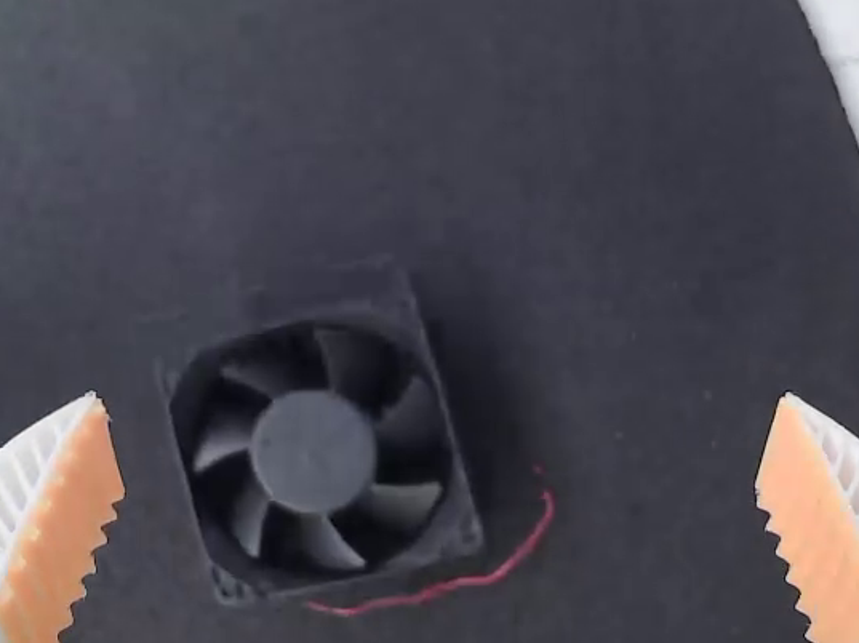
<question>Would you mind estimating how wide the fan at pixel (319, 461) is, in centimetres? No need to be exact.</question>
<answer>9 cm</answer>
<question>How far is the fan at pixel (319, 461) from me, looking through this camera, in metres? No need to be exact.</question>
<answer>0.29 m</answer>
